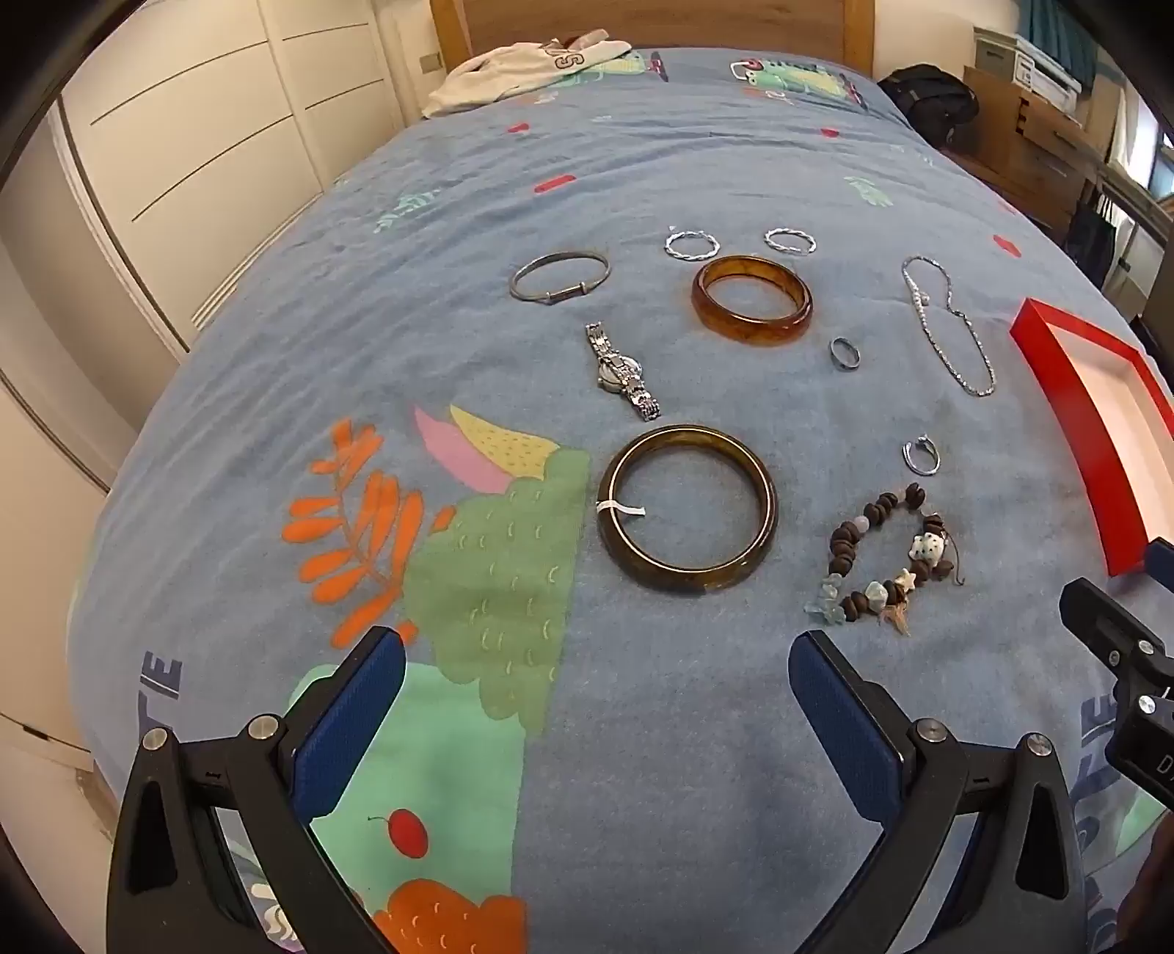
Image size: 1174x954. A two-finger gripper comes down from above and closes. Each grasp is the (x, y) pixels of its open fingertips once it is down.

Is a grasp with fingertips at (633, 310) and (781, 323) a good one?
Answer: No

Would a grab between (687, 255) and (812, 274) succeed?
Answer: No

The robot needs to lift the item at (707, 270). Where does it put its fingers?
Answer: [[682, 284], [823, 311]]

